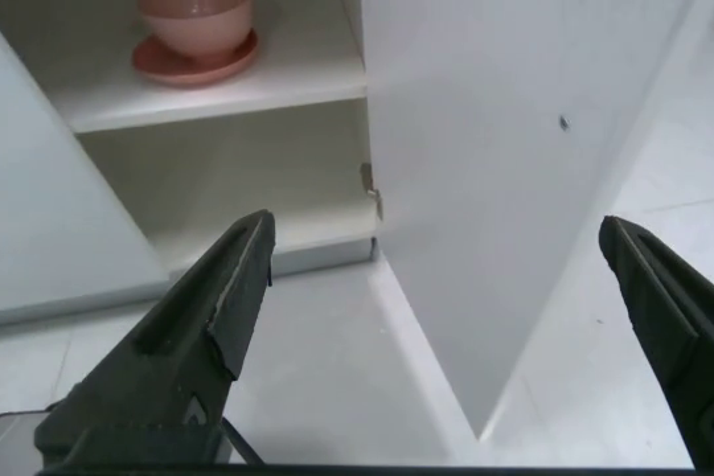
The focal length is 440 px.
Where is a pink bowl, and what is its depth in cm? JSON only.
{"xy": [205, 39], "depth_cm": 56.1}
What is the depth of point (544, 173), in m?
0.299
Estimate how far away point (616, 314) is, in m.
0.835
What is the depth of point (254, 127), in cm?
94.7
